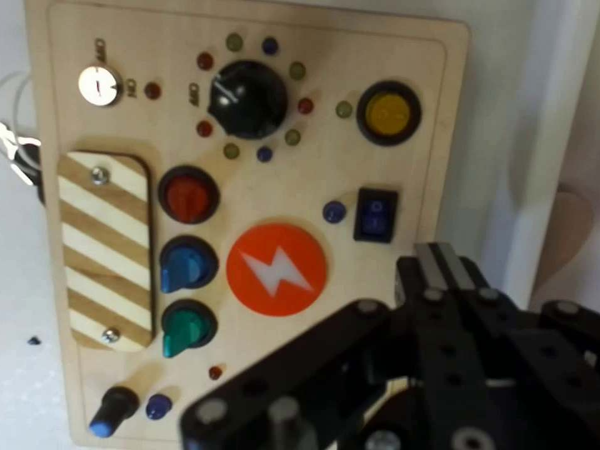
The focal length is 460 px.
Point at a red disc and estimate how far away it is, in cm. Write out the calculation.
Pixel: (186, 191)
Endpoints: (172, 179), (201, 216)
Size in the image = √((201 - 172)² + (216 - 179)²) = 47 px
True size ≈ 1.7 cm
Depth = focal length · true size / size in the image = 460 · 1.7 / 47 = 16.6 cm
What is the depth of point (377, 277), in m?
0.185
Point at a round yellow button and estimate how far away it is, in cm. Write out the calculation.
Pixel: (389, 108)
Endpoints: (366, 111), (409, 116)
Size in the image = √((409 - 366)² + (116 - 111)²) = 43 px
True size ≈ 1.5 cm
Depth = focal length · true size / size in the image = 460 · 1.5 / 43 = 16.0 cm
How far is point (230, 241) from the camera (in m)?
0.179
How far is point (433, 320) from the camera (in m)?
0.117
